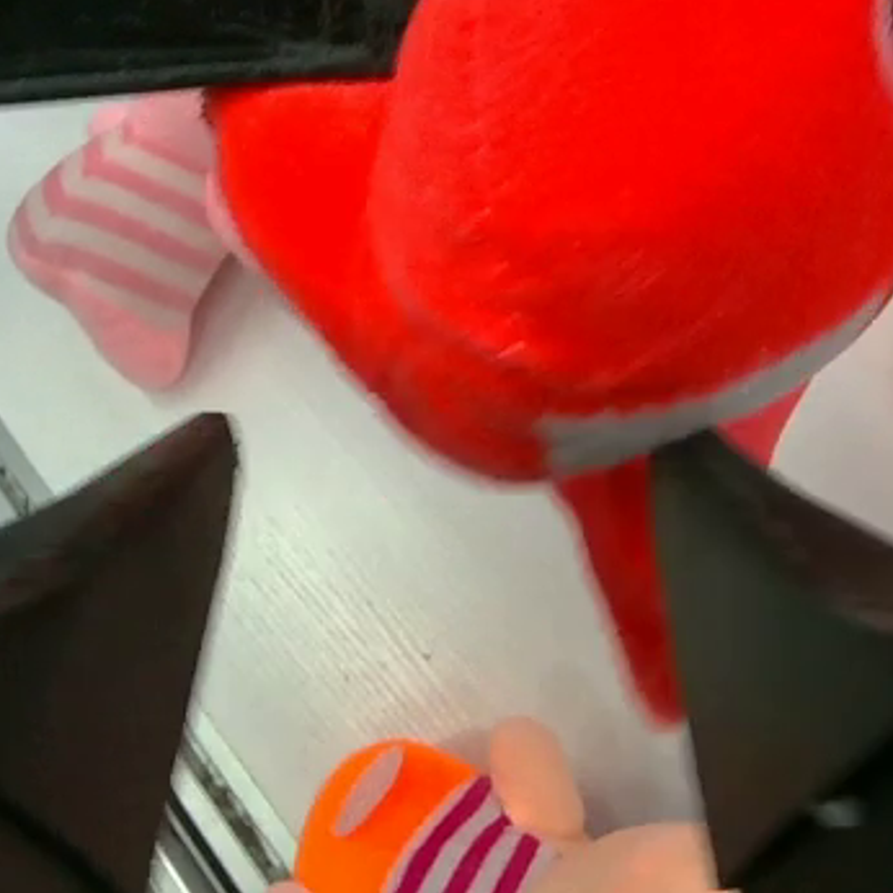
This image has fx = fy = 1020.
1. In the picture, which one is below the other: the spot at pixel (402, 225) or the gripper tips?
the gripper tips
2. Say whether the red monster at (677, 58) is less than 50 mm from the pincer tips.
no
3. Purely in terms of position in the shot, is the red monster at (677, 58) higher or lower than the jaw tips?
higher
